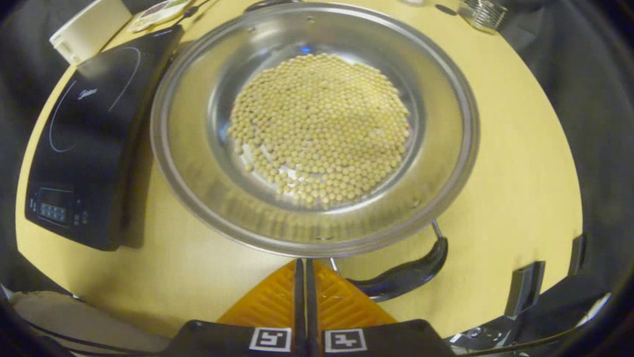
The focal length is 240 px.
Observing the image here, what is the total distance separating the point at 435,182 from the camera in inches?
6.51

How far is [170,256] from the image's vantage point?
19.0 centimetres

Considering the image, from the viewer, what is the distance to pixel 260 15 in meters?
0.187

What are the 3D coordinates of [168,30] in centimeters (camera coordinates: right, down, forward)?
(-21.6, -24.6, 22.4)

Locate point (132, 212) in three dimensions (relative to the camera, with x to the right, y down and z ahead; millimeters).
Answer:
(-207, 46, 202)

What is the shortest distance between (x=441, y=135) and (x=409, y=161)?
41 mm

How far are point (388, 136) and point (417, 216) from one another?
0.104 m

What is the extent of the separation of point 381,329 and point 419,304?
0.155 m

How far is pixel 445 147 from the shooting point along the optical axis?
0.176 metres

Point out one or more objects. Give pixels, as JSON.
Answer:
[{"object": "yellow tabletop", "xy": [519, 143]}, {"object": "white toaster", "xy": [88, 36]}, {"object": "black induction cooktop", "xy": [84, 143]}]

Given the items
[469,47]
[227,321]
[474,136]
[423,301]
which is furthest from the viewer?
[469,47]

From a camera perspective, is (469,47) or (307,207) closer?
(307,207)

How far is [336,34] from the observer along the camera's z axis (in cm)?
22.1

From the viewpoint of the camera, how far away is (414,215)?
146mm

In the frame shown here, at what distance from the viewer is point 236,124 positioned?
0.220 m

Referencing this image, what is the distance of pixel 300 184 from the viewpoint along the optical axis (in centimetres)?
20.4

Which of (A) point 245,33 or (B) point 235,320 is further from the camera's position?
(A) point 245,33

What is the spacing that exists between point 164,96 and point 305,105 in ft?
0.455
